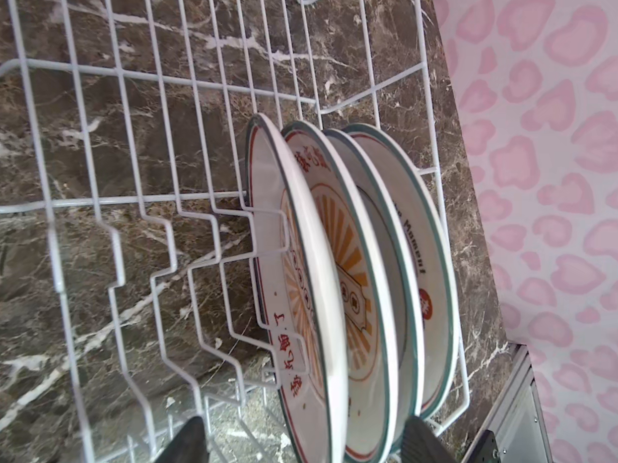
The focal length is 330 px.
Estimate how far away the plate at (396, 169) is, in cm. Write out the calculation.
True size ≈ 13.3 cm
Edges: (381, 131), (449, 389)
Size in the image = √((449 - 381)² + (389 - 131)²) = 267 px
Distance = focal length · true size / size in the image = 330 · 13.3 / 267 = 16.4 cm
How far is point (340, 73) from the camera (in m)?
0.390
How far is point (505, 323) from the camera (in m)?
0.717
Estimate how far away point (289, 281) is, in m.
0.261
